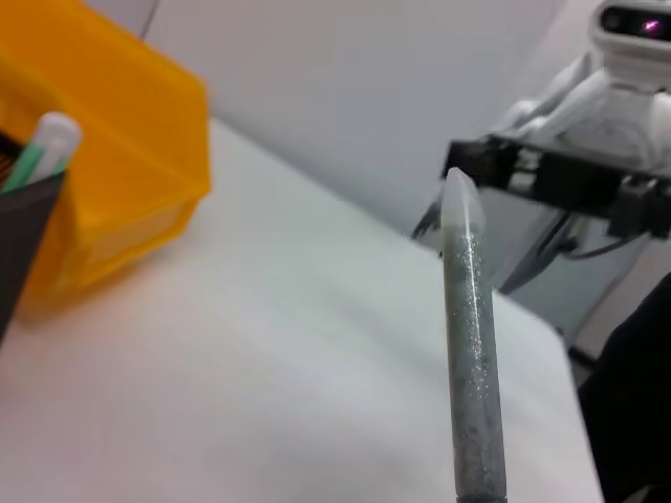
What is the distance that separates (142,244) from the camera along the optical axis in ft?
1.287

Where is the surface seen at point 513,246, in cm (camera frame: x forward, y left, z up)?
(218.5, -63.0, 2.5)

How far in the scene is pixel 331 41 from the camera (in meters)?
0.722

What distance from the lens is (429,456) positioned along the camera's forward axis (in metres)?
0.417

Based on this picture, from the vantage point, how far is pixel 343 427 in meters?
0.397

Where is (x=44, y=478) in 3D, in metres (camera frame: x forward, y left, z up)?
(0.268, 0.118, -0.094)

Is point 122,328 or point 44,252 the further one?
point 122,328

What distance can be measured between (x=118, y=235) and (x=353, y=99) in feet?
1.479

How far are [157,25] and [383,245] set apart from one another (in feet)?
1.200

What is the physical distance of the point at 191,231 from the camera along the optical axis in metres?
0.508

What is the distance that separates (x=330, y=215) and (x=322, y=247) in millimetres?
90

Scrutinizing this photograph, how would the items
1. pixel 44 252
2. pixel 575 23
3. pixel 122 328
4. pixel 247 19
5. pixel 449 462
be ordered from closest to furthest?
pixel 44 252
pixel 122 328
pixel 449 462
pixel 247 19
pixel 575 23

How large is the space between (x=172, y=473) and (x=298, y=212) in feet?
1.241

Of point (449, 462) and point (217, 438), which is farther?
point (449, 462)

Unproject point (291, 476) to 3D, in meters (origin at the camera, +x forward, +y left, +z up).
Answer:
(0.340, 0.019, -0.118)

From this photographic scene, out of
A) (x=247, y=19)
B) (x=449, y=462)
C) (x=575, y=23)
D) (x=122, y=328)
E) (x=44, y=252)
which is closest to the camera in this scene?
(x=44, y=252)

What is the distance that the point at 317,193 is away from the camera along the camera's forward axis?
28.45 inches

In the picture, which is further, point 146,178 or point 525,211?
point 525,211

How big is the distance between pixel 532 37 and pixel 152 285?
0.498 m

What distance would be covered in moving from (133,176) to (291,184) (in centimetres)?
28.8

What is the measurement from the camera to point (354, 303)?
21.46 inches

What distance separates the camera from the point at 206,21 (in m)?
0.734

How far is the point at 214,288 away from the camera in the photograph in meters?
0.454
